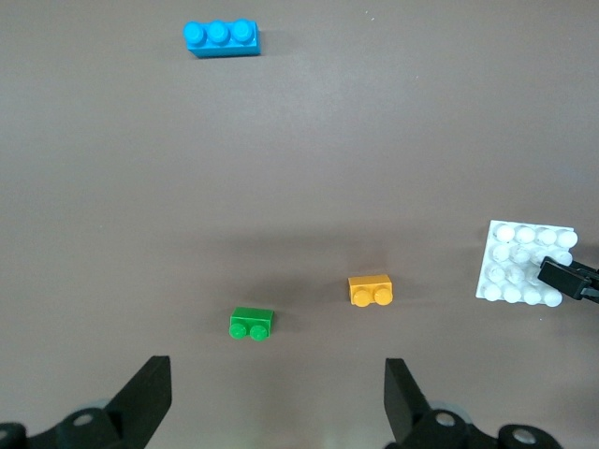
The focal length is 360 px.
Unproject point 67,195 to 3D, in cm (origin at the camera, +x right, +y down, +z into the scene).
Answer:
(-36.7, -5.1, 56.3)

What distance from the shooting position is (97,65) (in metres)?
0.522

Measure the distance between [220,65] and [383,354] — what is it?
52.0 cm

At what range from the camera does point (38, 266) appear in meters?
0.589

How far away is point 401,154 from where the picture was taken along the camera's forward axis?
1.768ft

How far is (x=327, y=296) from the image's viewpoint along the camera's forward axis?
588 millimetres

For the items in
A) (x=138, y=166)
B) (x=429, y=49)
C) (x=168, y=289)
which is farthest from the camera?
(x=168, y=289)

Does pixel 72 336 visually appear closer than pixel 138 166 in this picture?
No

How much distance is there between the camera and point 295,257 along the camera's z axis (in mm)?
576

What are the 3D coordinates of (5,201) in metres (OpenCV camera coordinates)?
(-0.469, -0.043, 0.567)

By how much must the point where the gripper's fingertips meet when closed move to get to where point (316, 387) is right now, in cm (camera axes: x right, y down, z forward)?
(3.5, 21.2, 45.9)

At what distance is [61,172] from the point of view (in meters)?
0.556

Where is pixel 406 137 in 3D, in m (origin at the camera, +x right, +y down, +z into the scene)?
(0.154, -0.134, 0.534)

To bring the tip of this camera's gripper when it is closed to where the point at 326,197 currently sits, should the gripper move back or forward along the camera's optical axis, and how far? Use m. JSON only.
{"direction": "forward", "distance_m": 0.390}

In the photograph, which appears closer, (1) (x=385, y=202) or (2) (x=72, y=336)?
(1) (x=385, y=202)

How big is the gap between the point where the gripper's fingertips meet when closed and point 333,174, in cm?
41.3

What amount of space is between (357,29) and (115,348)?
2.087 ft

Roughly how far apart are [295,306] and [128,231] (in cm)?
29.2

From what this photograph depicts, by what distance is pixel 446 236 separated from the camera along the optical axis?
564 millimetres

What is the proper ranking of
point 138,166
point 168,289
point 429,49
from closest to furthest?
point 429,49, point 138,166, point 168,289

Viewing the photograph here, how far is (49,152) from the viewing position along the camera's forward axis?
0.550 metres

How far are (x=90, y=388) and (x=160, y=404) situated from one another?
2.058 feet

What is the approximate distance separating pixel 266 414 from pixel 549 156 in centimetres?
62.2

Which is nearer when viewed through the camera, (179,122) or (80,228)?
(179,122)

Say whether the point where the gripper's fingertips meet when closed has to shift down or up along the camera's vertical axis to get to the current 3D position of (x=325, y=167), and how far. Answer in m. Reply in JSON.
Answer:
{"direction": "up", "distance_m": 0.153}

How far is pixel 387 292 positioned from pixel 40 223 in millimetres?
553

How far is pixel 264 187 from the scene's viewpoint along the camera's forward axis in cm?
55.4
